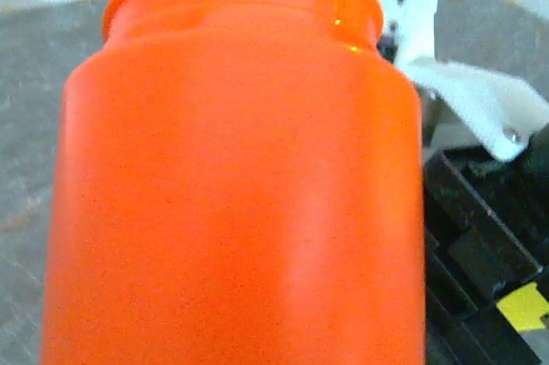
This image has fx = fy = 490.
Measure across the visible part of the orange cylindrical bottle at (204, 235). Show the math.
Physical size ≈ 4.7 cm
Opposite edges: (49, 235), (422, 235)
Size in the image = 422 - 49 = 373 px
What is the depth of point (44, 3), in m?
0.449
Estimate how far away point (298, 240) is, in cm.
5.2
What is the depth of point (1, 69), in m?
0.369
